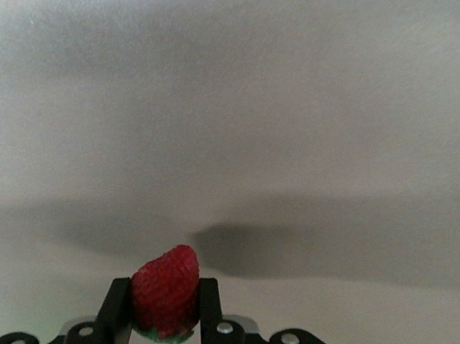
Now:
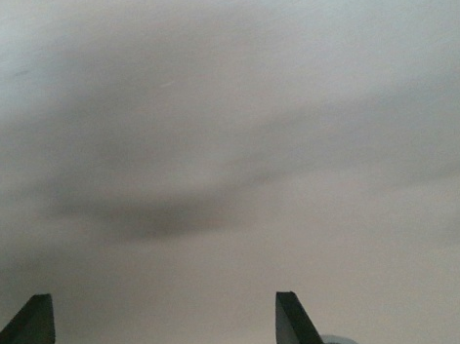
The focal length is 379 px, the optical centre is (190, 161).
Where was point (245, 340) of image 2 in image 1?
out of view
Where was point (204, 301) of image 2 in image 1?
out of view
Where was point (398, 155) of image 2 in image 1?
out of view
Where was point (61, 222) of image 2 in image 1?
out of view
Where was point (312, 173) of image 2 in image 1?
out of view
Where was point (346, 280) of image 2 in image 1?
out of view
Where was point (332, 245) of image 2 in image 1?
out of view
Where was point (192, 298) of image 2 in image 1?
out of view
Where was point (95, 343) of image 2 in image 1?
out of view
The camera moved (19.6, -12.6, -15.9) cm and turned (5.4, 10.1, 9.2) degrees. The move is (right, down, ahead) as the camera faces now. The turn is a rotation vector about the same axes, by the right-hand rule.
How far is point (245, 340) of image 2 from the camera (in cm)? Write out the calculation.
Match in image 1: out of view, so can't triangulate
Estimated depth ≈ 30.1 cm
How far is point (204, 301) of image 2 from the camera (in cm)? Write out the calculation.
Match in image 1: out of view, so can't triangulate
Estimated depth ≈ 28.8 cm
